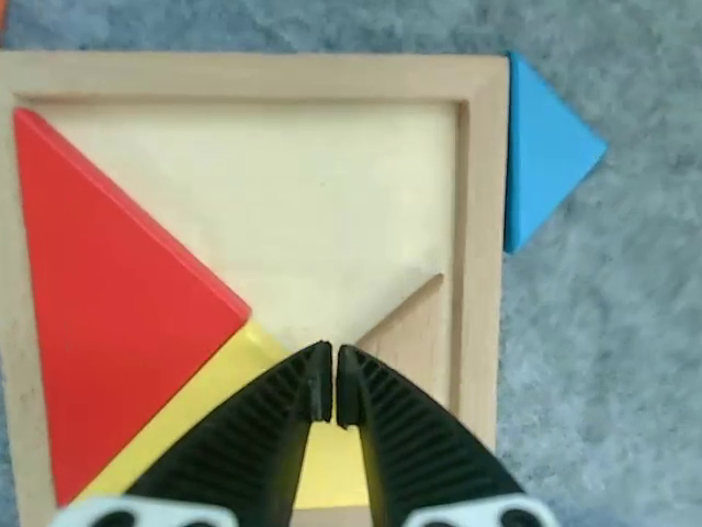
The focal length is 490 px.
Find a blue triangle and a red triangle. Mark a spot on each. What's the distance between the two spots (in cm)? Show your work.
Blue triangle: at (543, 148), depth ≈ 12.5 cm
Red triangle: at (109, 298), depth ≈ 12.1 cm
Offset across the image ≈ 11.4 cm
Depth offset = 12.5 − 12.1 = 0.4 cm
Distance = √(offset across the image² + depth offset²) = √(11.4² + 0.4²) = 11.4 cm
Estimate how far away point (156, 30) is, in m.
0.122
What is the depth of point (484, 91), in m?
0.124
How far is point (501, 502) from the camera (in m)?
0.077
